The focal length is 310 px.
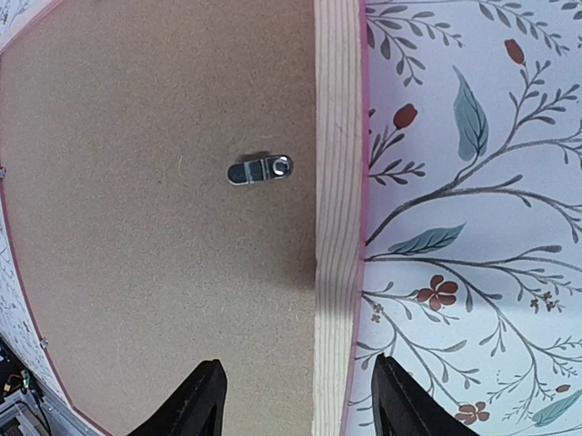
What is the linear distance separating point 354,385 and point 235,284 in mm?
76

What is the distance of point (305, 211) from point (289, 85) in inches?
1.73

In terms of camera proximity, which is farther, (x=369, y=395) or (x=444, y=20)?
(x=369, y=395)

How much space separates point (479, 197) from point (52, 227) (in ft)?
0.829

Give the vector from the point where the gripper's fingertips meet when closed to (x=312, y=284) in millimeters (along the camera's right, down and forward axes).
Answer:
(6, -27, 21)

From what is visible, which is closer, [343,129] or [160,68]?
[343,129]

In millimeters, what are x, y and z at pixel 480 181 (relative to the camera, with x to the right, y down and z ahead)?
(67, -13, 96)

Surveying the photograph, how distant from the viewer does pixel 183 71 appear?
0.113 m

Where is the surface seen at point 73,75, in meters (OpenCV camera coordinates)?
(-0.132, -0.085, 0.141)

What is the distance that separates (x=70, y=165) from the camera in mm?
154

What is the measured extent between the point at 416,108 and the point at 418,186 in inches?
1.10

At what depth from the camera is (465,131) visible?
0.094m

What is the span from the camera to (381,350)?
4.90 inches

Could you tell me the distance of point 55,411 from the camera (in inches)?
14.89

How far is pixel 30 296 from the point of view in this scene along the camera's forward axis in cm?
23.0

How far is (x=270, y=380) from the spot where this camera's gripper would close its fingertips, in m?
0.049

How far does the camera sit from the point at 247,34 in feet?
0.328

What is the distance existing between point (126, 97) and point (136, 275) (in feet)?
0.297

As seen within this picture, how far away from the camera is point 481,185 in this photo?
0.096 meters

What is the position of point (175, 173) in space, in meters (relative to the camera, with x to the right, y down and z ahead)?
(-0.050, -0.018, 0.124)

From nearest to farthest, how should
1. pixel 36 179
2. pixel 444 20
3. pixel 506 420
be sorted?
pixel 444 20
pixel 506 420
pixel 36 179

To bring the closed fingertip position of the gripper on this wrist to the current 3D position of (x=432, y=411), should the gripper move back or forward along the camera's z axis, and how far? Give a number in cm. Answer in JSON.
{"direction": "back", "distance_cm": 3.5}

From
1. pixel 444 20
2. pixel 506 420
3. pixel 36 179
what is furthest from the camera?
pixel 36 179

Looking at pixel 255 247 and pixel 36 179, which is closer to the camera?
pixel 255 247

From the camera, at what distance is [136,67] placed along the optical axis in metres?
0.121

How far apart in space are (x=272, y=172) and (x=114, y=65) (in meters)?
0.105

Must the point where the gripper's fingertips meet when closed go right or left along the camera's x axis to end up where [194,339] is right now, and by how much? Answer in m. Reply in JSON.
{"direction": "left", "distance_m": 0.051}
